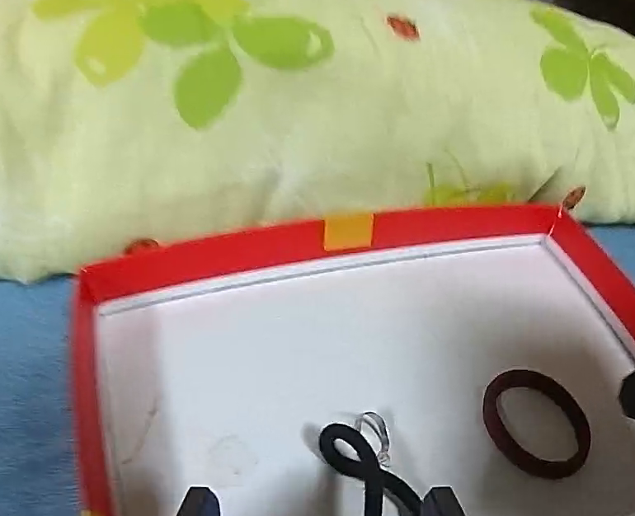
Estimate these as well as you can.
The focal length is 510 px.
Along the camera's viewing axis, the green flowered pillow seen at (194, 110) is 22.3 centimeters out.
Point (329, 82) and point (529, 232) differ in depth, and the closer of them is point (329, 82).
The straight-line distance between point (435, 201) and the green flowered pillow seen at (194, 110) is 13.2 centimeters.
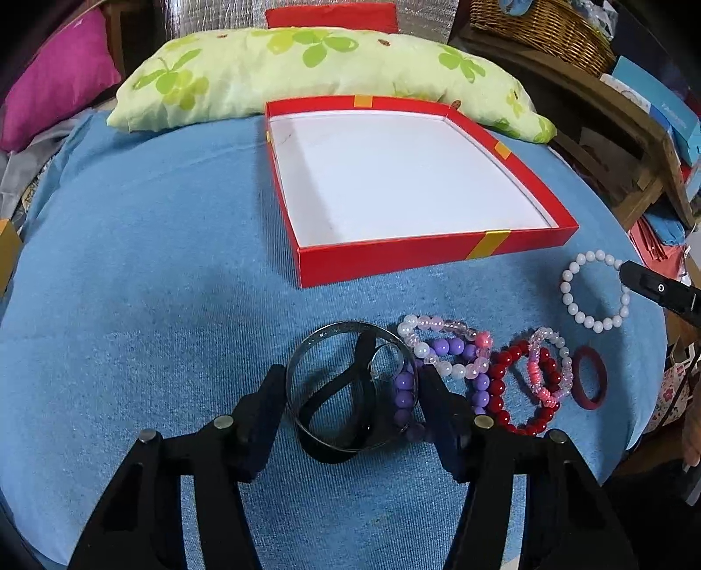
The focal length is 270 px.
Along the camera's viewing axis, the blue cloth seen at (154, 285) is 14.2 centimeters out.
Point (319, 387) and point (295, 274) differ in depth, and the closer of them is point (319, 387).
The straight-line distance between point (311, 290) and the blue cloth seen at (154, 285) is 10.7 centimeters.
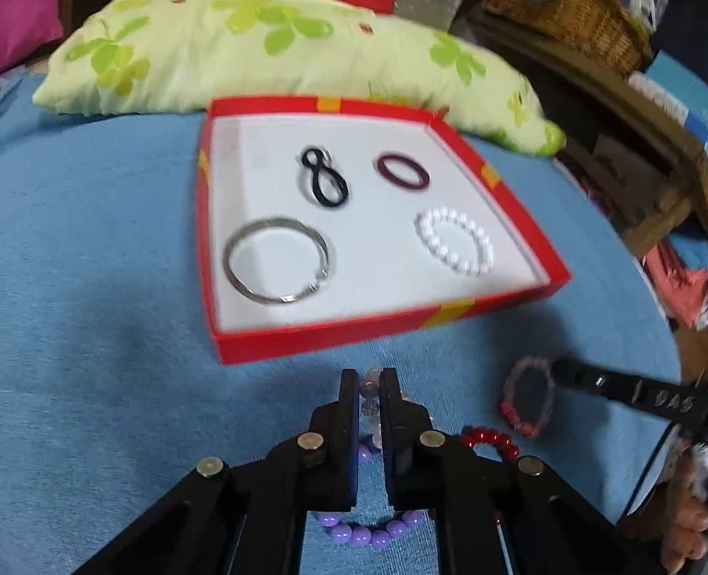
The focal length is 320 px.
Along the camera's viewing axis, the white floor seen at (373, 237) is 22.3 centimeters out.
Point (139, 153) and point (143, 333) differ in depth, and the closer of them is point (143, 333).
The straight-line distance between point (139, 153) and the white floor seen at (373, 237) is 23.3 centimeters.
